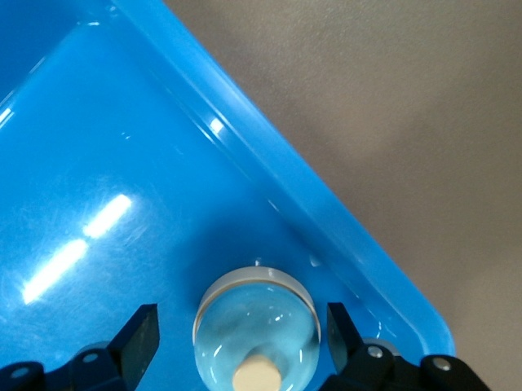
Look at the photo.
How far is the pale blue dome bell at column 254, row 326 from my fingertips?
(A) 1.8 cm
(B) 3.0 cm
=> B
